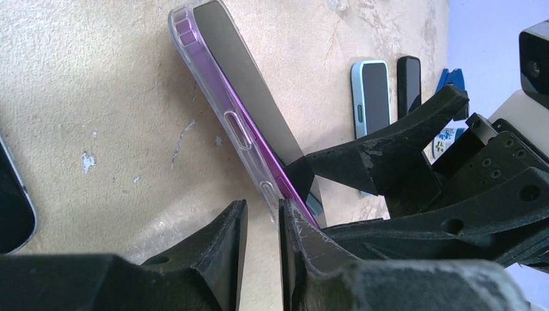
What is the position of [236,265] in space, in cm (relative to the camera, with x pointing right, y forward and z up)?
(-1.6, 10.7, -4.1)

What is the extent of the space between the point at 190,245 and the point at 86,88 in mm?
88

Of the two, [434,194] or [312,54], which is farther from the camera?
[312,54]

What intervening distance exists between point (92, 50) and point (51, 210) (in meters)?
0.070

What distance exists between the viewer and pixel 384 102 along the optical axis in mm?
334

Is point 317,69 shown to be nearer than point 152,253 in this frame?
No

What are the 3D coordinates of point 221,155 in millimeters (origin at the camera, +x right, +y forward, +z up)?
(-36, 176, 2)

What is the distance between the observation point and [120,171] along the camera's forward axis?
13.2 centimetres

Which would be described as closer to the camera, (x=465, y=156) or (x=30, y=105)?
(x=30, y=105)

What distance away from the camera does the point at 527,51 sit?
146mm

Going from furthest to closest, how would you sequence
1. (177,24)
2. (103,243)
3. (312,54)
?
(312,54), (103,243), (177,24)

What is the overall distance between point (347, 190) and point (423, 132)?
12.1 centimetres

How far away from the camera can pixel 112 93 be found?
127 millimetres

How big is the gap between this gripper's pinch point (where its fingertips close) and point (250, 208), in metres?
0.051

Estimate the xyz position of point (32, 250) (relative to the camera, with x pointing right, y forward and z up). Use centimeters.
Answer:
(-9.8, 11.0, -3.7)

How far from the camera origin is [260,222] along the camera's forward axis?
20.5 centimetres

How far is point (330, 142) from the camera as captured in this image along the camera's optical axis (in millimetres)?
270

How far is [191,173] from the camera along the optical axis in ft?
0.526

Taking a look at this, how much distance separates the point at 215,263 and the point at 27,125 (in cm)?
9.6

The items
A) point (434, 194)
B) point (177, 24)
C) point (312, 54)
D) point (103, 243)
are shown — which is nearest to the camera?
point (177, 24)

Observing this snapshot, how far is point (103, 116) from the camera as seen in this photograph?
125 millimetres

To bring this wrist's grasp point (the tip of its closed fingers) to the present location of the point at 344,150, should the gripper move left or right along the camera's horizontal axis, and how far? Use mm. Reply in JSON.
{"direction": "right", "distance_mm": 58}

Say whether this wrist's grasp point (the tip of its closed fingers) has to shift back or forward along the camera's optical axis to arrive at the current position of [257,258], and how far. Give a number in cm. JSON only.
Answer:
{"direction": "forward", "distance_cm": 5.7}

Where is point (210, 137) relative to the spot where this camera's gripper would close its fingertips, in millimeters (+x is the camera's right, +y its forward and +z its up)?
(-34, 20, 38)

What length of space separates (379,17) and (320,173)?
23.5 cm

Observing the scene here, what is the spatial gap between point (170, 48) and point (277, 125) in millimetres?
73

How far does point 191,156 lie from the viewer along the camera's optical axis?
6.30 inches
